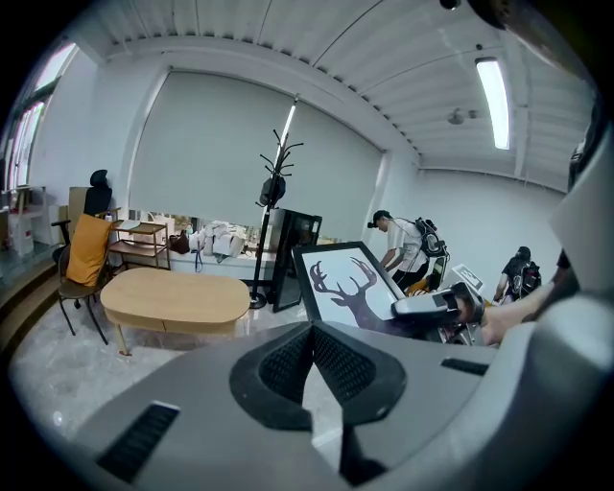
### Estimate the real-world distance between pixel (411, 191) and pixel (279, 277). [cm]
294.8 cm.

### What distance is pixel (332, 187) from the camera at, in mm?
1979 mm.

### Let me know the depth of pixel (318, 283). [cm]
19.3 cm.

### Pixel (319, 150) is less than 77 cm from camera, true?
No.

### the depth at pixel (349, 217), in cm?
227.7 cm.

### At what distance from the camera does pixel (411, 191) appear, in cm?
245.9 cm.

